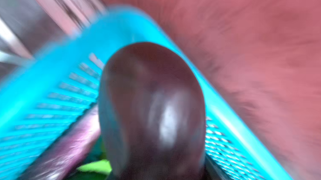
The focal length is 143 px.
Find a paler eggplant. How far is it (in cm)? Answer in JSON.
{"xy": [59, 151], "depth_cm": 16.3}
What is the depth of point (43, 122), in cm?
13.5
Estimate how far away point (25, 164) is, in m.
0.158
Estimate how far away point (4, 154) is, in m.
0.122
